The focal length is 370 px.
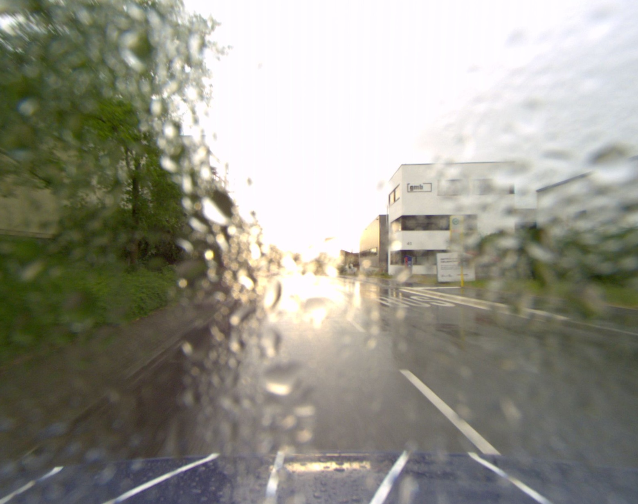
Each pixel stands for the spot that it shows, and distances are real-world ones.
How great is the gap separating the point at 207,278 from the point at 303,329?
13.6m

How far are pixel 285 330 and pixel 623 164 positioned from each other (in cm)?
1893

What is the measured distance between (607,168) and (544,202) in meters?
5.69

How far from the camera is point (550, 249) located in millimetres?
17971

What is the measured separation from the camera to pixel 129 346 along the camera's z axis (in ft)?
22.4

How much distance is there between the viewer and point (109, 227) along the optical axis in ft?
41.2

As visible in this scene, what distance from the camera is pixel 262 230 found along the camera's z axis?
223 ft

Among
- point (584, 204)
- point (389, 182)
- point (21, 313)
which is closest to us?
point (21, 313)

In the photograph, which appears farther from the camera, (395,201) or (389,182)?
(389,182)

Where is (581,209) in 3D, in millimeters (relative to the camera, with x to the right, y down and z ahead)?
(14253, -2291, 22230)

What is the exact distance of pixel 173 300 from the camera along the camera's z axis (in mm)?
12666

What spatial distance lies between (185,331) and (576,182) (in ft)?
76.4

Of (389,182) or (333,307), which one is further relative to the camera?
(389,182)

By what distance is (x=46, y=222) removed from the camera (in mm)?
13020

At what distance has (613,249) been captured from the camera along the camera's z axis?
1415 cm

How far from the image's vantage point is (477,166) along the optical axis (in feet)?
135

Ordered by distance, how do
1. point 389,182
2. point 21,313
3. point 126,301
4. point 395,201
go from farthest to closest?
point 389,182 > point 395,201 > point 126,301 > point 21,313

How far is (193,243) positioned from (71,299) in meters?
12.5

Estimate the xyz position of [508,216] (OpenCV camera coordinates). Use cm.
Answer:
(1928, -365, 4099)

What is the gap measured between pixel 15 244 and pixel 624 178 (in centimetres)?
2478

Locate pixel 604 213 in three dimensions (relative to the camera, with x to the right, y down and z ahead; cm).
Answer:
(1409, -187, 2029)

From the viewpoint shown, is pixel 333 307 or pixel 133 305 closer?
pixel 133 305

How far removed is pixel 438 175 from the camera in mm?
41249
